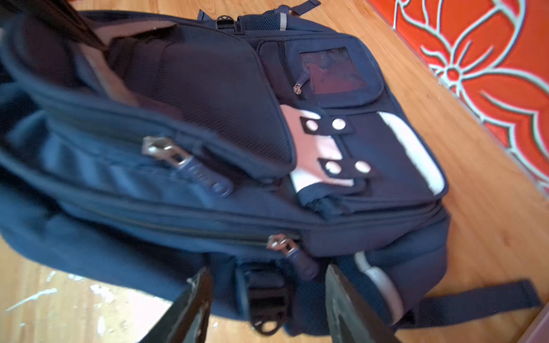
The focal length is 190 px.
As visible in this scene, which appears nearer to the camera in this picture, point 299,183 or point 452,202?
point 299,183

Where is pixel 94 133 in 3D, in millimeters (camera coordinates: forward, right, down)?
(84, -76, -13)

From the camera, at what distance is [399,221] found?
16.8 centimetres

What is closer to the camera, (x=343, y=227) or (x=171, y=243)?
(x=171, y=243)

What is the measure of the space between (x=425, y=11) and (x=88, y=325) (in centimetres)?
66.8

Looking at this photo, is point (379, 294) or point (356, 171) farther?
point (356, 171)

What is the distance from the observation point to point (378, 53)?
14.51 inches

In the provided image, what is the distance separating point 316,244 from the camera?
0.461ft

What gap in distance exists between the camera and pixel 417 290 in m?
0.156

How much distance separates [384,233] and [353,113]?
0.146 metres

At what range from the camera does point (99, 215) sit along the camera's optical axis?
0.326ft

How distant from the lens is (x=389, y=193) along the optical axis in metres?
0.175

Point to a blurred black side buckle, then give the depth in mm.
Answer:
[267, 296], 124 mm

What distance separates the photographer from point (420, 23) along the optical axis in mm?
372

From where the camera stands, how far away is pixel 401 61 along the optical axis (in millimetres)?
360

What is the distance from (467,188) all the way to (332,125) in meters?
0.217

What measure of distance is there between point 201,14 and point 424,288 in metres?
0.549

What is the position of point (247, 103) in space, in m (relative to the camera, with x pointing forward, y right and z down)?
(0.168, -0.018, -0.050)
